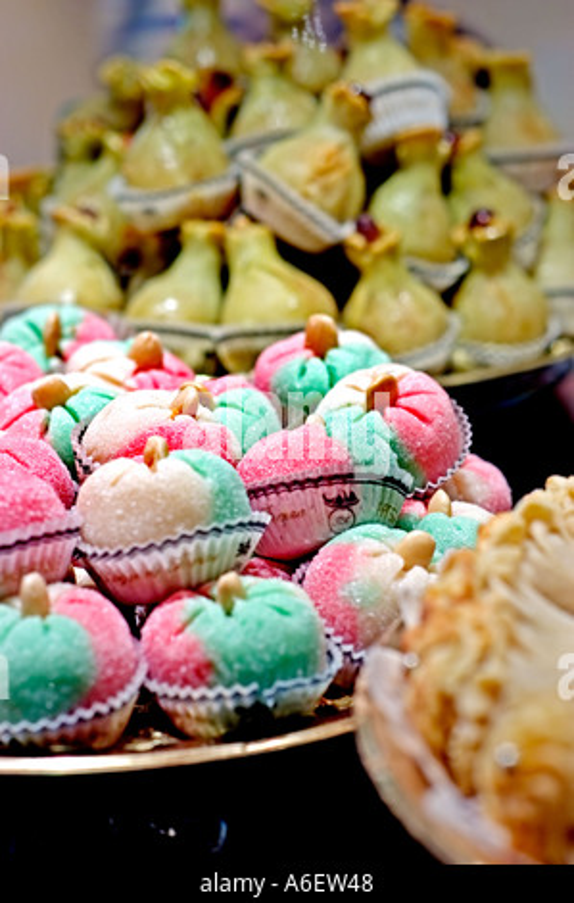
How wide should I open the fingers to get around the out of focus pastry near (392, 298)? 29 mm
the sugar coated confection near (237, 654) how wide 34 mm
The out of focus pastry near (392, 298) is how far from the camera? 563 mm
